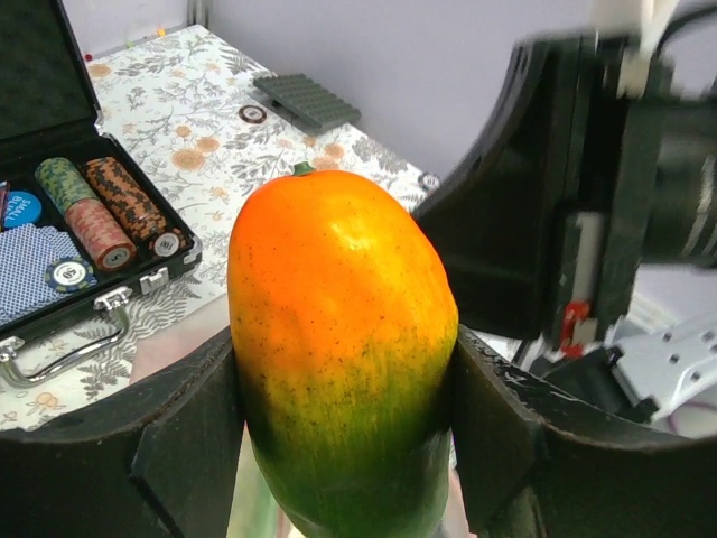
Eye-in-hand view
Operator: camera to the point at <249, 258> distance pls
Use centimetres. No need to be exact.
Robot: ~11 centimetres
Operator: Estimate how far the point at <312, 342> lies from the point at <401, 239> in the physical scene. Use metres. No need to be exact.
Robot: ~0.03 metres
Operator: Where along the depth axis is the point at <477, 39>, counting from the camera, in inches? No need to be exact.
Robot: ~24 inches
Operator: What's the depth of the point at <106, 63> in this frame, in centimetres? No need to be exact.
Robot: ~69 centimetres
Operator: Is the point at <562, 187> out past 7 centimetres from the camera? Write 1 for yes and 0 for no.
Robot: 1
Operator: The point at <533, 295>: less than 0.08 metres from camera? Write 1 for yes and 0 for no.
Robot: 0
